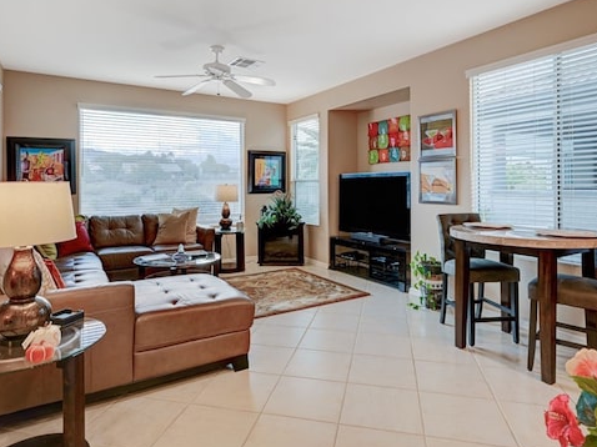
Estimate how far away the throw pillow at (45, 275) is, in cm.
243.0
